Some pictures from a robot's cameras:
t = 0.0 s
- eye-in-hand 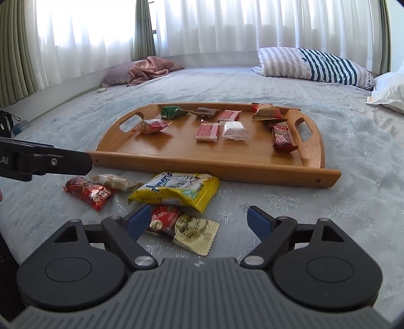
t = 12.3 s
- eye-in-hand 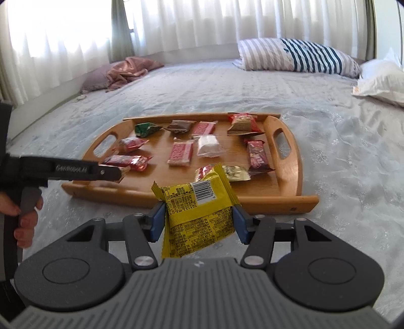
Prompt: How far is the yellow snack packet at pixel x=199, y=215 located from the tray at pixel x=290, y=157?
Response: I'd say 17.5 cm.

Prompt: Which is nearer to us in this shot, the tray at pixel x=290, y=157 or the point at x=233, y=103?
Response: Going with the tray at pixel x=290, y=157.

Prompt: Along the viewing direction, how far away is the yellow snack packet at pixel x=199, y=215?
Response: I'd say 13.2 cm.

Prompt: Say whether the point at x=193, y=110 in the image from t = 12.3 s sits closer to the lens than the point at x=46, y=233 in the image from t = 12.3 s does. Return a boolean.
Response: False

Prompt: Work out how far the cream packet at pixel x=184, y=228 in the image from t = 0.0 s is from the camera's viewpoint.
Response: About 15.7 cm.

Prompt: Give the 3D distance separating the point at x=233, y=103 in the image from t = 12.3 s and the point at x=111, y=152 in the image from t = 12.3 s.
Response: About 33.0 cm apart.

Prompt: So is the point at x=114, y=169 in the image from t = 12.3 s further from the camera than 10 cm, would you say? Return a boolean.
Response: True

